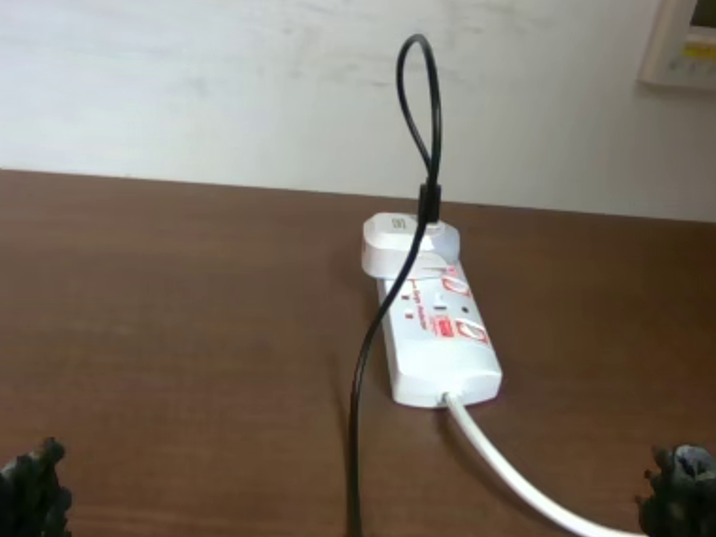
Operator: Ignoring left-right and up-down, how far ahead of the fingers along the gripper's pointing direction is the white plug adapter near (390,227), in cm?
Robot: Around 33.4 cm forward.
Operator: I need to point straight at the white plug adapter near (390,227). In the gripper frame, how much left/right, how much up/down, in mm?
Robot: Move 21 mm to the right and 83 mm down.
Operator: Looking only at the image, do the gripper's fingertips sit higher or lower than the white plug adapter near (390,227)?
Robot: The gripper's fingertips are lower in the image.
